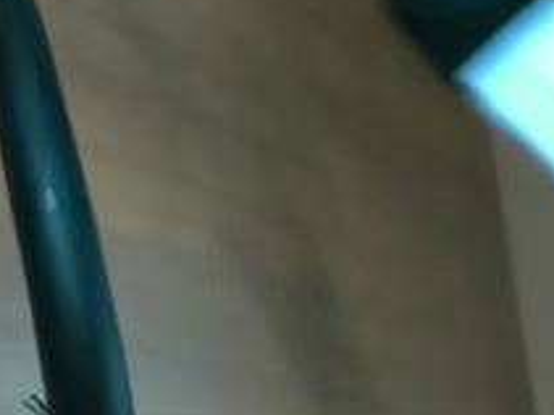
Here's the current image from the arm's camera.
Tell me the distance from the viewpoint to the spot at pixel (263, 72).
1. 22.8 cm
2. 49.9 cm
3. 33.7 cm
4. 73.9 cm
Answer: 4
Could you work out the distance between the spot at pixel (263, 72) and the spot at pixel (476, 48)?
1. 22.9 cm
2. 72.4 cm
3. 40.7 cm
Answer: 3
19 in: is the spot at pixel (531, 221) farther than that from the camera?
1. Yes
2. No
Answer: 1
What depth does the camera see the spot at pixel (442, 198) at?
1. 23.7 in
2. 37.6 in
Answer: 2
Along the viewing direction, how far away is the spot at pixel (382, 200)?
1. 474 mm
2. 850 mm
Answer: 2
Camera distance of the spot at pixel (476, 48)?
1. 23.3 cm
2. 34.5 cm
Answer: 2
